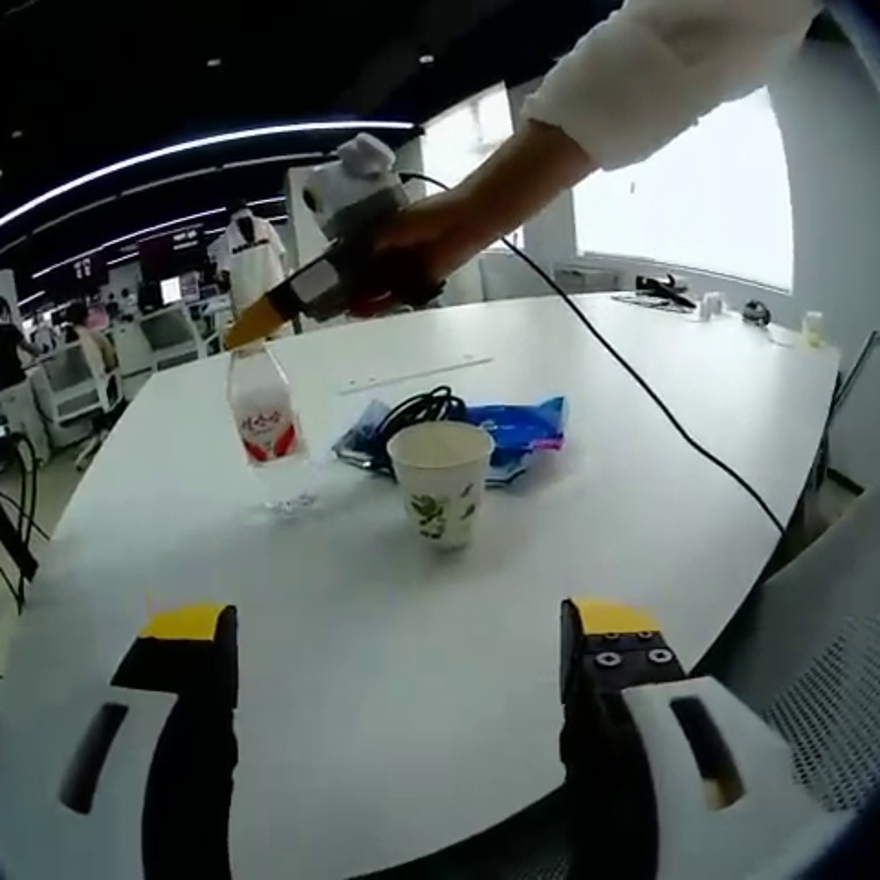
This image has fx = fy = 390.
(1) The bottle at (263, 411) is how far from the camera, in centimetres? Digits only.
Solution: 28.6
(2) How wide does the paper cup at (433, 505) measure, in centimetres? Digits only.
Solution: 6.2
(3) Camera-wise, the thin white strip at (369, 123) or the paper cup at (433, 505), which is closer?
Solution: paper cup
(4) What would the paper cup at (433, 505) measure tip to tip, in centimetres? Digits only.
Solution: 8.7
